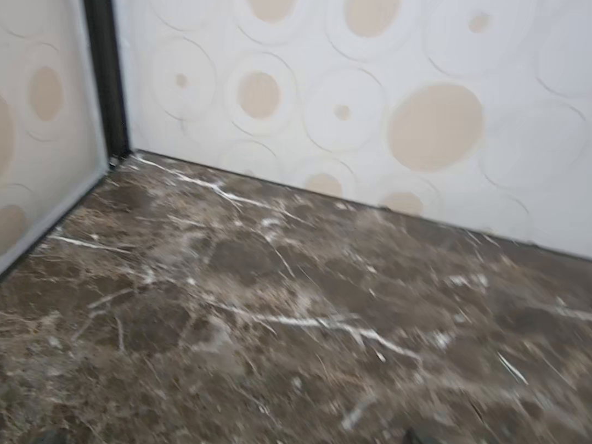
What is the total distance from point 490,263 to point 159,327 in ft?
1.26

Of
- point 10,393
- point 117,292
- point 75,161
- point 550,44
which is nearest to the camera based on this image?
point 10,393

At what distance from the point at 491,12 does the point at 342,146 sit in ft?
0.65

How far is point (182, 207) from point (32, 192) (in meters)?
0.19

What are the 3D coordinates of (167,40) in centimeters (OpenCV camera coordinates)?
(-17.3, -22.4, 47.5)

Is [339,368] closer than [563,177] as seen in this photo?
Yes

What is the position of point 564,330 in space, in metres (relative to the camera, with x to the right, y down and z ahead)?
(0.261, 0.103, 0.419)

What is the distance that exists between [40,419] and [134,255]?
0.17 metres

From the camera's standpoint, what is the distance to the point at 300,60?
0.47m

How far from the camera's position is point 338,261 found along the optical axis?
1.402 ft

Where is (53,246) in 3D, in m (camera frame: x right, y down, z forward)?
(-0.259, 0.024, 0.354)

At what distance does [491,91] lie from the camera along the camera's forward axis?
472 millimetres

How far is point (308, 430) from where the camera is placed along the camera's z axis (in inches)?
10.98

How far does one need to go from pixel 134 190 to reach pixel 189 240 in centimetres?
11.5

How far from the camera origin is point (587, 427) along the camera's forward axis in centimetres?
33.8

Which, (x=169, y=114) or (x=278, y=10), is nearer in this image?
(x=278, y=10)

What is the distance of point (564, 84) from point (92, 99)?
1.879 ft

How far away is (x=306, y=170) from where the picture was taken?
54.9 cm

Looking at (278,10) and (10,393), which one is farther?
(278,10)

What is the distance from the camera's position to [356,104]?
494mm

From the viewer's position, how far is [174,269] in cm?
36.8

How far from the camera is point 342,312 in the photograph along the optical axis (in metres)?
0.37

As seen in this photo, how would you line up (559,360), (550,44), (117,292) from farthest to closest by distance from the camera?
(550,44), (559,360), (117,292)
